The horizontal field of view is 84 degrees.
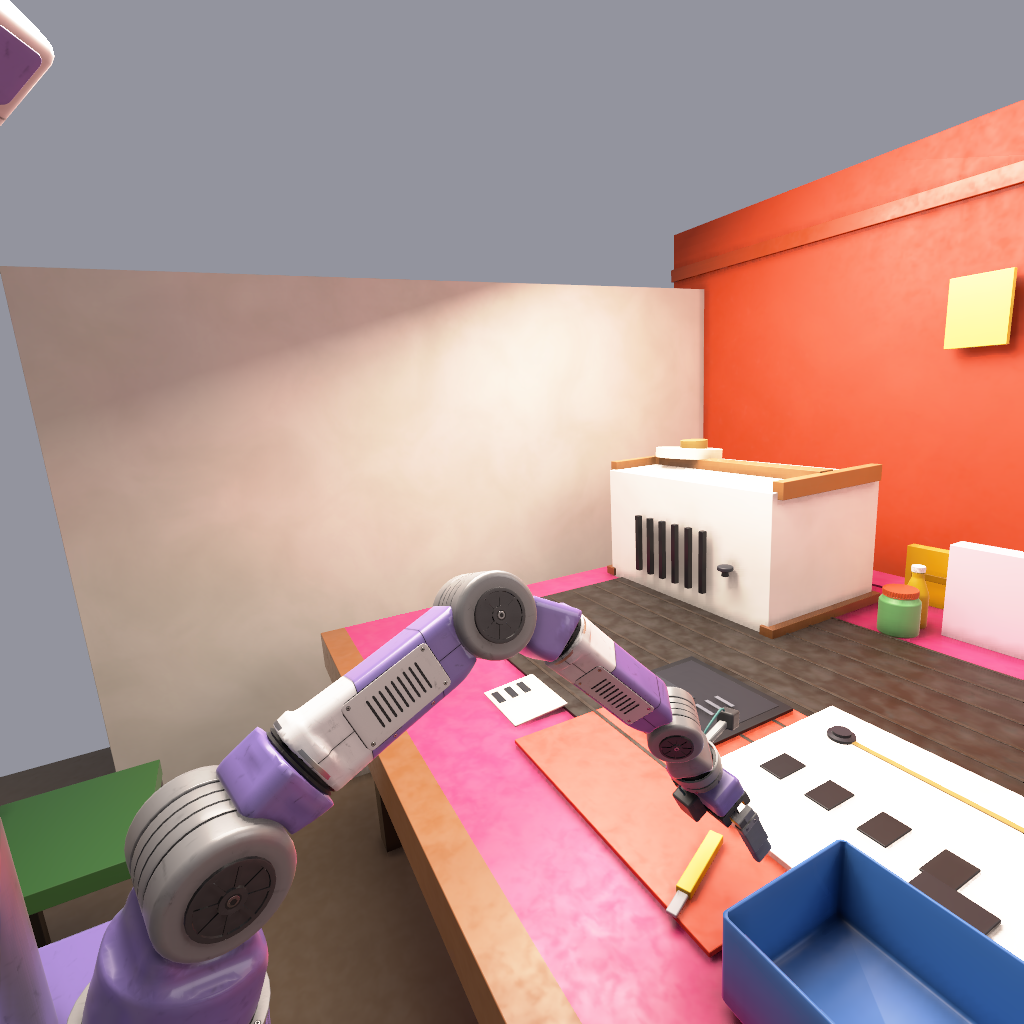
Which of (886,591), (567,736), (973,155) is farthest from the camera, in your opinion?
(973,155)

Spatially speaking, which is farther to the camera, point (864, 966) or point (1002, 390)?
point (1002, 390)

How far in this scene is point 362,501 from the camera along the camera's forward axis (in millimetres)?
2172

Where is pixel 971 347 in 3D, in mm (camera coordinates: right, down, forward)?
(1498, -536, 1846)

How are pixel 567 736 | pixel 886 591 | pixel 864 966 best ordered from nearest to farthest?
pixel 864 966, pixel 567 736, pixel 886 591

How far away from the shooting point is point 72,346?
5.582 feet

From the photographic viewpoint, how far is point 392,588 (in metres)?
2.281

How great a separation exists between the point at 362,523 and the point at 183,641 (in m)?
0.727

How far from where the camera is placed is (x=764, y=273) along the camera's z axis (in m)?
2.475

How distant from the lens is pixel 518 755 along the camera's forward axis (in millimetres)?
1162

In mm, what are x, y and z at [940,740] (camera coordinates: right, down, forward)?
(840, 448, 1110)

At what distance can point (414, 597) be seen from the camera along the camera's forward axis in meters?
2.331

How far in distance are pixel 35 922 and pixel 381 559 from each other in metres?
1.418

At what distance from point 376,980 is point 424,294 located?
2.178 metres

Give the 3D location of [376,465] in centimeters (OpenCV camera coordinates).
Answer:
(-52.1, -17.9, 217.5)

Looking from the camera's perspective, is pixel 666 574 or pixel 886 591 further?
pixel 666 574

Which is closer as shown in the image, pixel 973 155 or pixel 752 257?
pixel 973 155

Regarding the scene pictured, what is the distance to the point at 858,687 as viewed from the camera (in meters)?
1.314

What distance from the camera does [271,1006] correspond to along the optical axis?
1.461 metres

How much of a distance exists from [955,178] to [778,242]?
2.091ft

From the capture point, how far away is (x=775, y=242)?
2.385 metres

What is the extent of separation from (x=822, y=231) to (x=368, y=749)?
251.7 centimetres

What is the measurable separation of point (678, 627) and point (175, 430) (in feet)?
5.653
